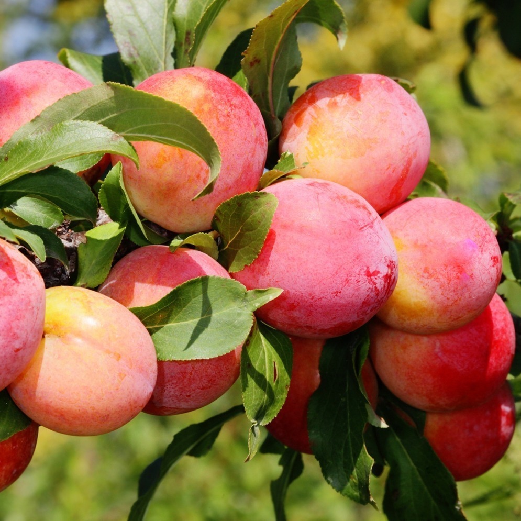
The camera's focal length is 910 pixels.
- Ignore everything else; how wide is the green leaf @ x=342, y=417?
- About 1.8cm
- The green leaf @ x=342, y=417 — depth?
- About 27.4cm
